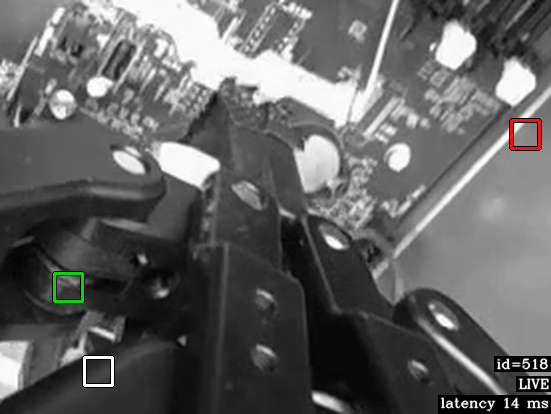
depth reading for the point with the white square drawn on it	7.8 centimeters
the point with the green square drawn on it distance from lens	10.7 centimeters
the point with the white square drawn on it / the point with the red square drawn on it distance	17.6 centimeters
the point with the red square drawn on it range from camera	22.7 centimeters
